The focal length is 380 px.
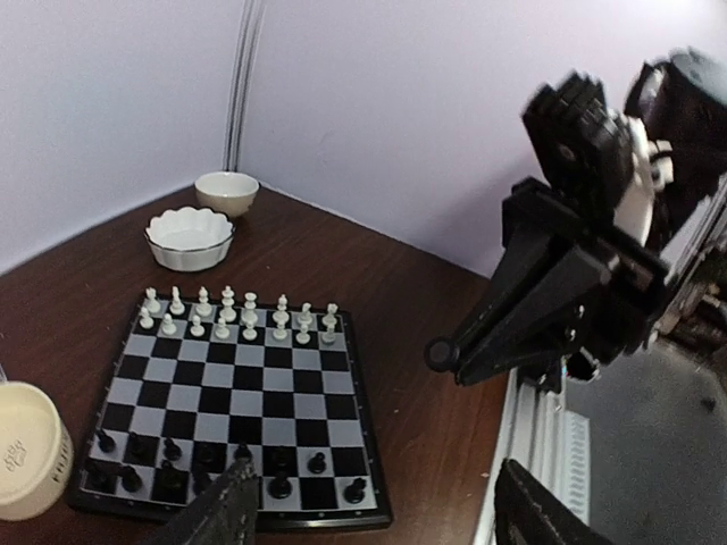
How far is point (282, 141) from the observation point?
816mm

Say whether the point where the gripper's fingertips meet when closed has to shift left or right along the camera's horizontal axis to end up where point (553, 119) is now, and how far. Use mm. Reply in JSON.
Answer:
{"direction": "right", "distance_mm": 58}

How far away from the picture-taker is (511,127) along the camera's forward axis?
0.619 meters

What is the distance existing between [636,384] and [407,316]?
421 mm

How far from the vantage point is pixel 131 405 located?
30.2cm

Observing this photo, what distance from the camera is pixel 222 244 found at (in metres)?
0.509

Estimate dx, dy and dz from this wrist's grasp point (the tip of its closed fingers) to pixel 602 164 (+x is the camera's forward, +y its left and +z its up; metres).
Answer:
(0.015, -0.075, 0.093)

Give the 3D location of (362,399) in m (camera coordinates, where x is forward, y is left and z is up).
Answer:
(0.388, 0.012, -0.121)

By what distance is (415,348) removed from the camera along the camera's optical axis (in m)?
0.497

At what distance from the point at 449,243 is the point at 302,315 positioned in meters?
0.411

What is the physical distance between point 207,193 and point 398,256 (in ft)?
1.162

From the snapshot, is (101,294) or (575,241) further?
(101,294)

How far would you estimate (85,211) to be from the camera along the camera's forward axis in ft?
1.762

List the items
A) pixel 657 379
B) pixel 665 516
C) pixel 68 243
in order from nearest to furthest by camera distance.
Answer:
pixel 665 516
pixel 68 243
pixel 657 379

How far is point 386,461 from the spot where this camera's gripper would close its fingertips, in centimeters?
28.4

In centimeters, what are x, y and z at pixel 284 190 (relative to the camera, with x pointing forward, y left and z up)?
(87.3, 21.4, 22.2)

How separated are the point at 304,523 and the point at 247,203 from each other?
0.521m

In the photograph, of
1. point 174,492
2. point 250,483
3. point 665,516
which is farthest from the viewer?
point 665,516

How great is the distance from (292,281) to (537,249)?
17.08 inches

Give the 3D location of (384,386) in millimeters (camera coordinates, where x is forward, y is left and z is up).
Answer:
(431, -11, -119)

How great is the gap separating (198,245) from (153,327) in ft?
0.670

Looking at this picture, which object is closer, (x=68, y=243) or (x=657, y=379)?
(x=68, y=243)

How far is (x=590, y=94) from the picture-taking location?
101 millimetres

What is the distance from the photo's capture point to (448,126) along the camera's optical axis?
66.5 cm

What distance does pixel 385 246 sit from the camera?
0.708 metres

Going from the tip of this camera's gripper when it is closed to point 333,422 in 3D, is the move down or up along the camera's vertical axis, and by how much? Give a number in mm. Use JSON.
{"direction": "down", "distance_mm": 83}

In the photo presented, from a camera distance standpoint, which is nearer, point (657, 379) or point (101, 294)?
point (101, 294)
